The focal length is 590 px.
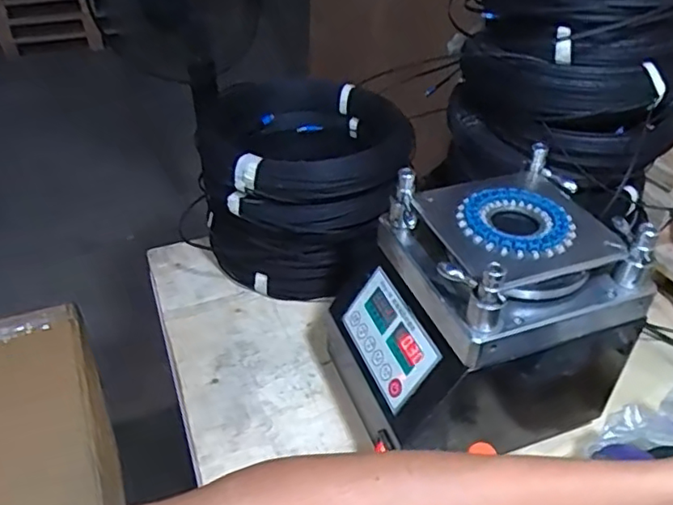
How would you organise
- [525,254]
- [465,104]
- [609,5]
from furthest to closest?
[465,104] → [609,5] → [525,254]

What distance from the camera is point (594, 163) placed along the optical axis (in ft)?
2.775

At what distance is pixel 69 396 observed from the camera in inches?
41.61

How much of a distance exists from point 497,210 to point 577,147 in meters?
0.271

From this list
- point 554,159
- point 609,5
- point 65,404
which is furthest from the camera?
point 65,404

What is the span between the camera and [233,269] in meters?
0.946

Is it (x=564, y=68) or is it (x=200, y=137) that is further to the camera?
(x=200, y=137)

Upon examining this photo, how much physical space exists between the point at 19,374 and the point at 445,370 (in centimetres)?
80.6

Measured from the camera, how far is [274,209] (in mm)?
804

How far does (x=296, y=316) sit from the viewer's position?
913mm

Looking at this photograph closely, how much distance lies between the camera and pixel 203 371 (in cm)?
81.5

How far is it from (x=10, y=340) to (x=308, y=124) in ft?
2.125

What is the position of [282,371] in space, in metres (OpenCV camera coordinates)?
(-0.074, 0.163, 0.816)

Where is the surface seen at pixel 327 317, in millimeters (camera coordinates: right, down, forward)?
(-14, 100, 905)

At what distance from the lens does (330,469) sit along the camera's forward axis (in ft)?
0.971

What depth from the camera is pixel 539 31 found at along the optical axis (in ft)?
2.655

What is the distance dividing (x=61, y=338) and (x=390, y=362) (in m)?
0.696

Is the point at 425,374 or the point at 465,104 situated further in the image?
the point at 465,104

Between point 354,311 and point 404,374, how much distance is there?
11.2 centimetres

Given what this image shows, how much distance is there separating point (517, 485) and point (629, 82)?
0.675 meters

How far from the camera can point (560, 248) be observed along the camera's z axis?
0.591 metres

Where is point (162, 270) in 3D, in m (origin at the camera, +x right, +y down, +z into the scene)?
(-0.289, 0.030, 0.982)
